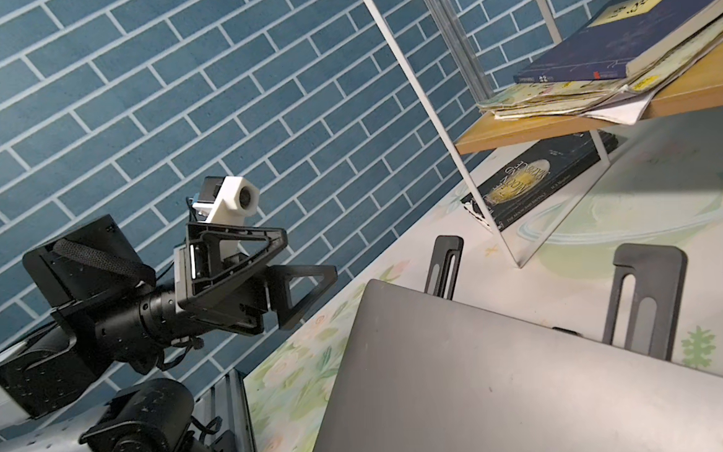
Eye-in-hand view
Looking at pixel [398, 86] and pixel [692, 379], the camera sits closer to pixel [692, 379].
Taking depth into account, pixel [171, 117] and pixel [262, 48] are 7.3 inches apart.
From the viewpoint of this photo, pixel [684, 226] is 14.0 inches away.
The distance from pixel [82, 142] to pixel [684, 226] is 31.9 inches.
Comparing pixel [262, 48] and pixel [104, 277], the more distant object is pixel [262, 48].
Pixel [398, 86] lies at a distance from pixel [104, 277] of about 24.8 inches.
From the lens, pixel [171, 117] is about 29.2 inches away.
